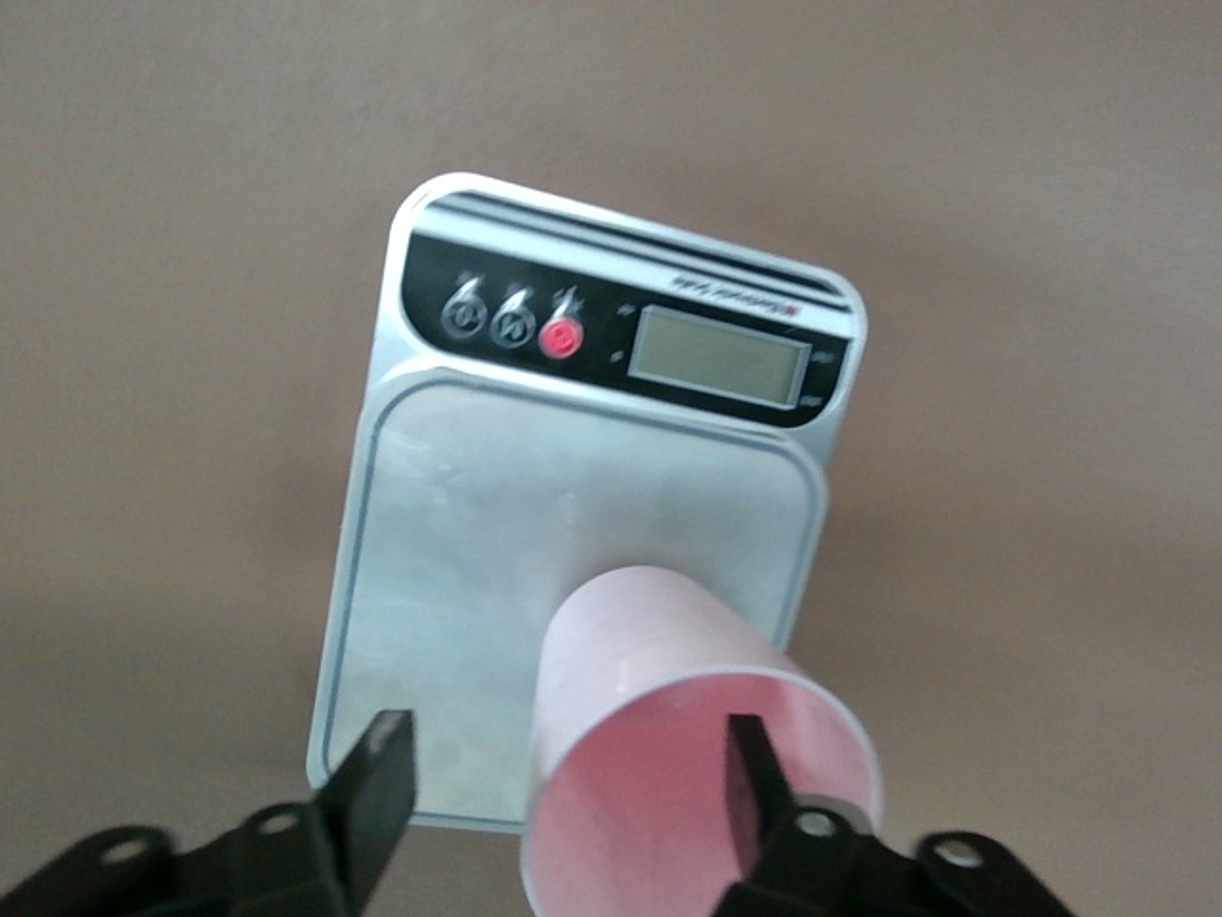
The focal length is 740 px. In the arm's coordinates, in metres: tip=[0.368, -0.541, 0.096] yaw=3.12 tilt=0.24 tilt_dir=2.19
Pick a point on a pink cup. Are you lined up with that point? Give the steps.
Pink cup: at (646, 667)
Where the gripper would land: (557, 652)
Error right in the image ≈ 0.015 m
Error up in the image ≈ 0.023 m, after correcting for the viewing angle (in raw pixels, the point is below the landing spot)
Image right, in the arm's axes = (cos(yaw), sin(yaw)) = (cos(3.12), sin(3.12)) = (-1.000, 0.022)
Image up, in the arm's axes = (-sin(yaw), cos(yaw)) = (-0.022, -1.000)
Move = error right × image right + error up × image up = 0.015 × (-1.000, 0.022) + 0.023 × (-0.022, -1.000) = (-0.016, -0.023) m
Goal = tip + move = (0.368, -0.541) + (-0.016, -0.023) = (0.352, -0.564) m
Distance to move = √((-0.016)² + (-0.023)²) = 0.028 m
Lined up (within 0.02 m)? 0.028 ≥ 0.02, so no
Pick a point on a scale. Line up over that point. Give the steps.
Scale: at (604, 390)
Where the gripper would land: (557, 652)
Error right in the image ≈ 0.020 m
Error up in the image ≈ 0.065 m
Image right, in the arm's axes = (cos(yaw), sin(yaw)) = (cos(3.12), sin(3.12)) = (-1.000, 0.022)
Image up, in the arm's axes = (-sin(yaw), cos(yaw)) = (-0.022, -1.000)
Move = error right × image right + error up × image up = 0.020 × (-1.000, 0.022) + 0.065 × (-0.022, -1.000) = (-0.021, -0.065) m
Goal = tip + move = (0.368, -0.541) + (-0.021, -0.065) = (0.347, -0.606) m
Distance to move = √((-0.021)² + (-0.065)²) = 0.068 m
Lined up before the move (within 0.02 m)? 0.068 ≥ 0.02, so no
